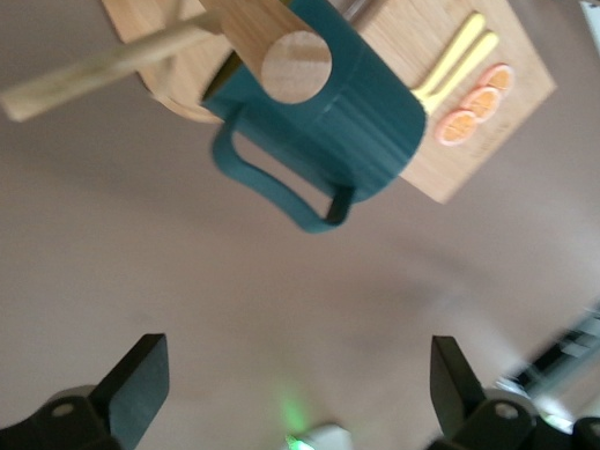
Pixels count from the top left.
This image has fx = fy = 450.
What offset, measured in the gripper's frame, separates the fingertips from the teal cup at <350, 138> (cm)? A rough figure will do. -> Right by 2 centimetres, up by 8 centimetres, forward by 5 centimetres.
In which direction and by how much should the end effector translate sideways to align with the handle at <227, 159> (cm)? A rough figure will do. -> Left by 3 centimetres.
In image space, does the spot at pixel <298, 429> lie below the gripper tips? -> Yes.
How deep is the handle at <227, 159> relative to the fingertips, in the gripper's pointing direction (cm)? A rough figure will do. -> 4 centimetres.
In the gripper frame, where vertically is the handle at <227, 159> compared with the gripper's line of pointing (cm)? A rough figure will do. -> Up by 7 centimetres.
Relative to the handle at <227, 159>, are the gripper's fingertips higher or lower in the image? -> Lower.
